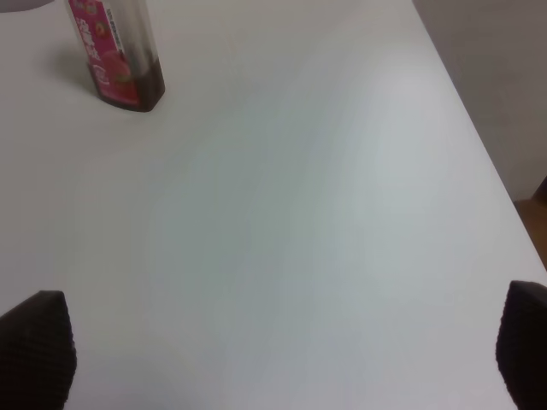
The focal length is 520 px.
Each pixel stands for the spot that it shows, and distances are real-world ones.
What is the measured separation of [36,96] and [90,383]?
275 millimetres

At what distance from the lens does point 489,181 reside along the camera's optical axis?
0.42 m

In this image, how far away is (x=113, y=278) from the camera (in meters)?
0.35

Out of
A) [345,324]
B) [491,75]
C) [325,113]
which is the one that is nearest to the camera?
[345,324]

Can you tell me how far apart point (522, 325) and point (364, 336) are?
233mm

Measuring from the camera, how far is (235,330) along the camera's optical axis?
0.33 metres

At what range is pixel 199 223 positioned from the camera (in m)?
0.38

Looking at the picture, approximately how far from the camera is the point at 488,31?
742 mm

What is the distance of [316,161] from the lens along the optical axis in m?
0.42

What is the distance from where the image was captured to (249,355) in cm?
31.8

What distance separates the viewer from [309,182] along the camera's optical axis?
41.1 centimetres

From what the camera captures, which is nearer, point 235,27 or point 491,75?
point 235,27

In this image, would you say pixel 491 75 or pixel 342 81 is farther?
pixel 491 75

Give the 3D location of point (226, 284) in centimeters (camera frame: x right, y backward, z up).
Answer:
(-3.3, -34.9, -5.3)

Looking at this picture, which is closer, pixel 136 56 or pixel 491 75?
pixel 136 56

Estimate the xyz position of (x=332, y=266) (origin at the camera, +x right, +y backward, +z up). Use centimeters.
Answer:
(4.0, -36.1, -4.3)

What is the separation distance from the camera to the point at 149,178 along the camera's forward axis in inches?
15.99

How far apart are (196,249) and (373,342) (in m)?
0.14

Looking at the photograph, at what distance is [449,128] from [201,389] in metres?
0.30

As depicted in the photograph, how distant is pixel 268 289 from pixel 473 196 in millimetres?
181

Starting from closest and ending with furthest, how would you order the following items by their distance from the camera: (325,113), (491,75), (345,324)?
(345,324), (325,113), (491,75)

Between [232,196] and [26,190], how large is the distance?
6.03 inches

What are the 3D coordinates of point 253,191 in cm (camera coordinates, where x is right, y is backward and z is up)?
(-1.7, -40.2, 1.1)
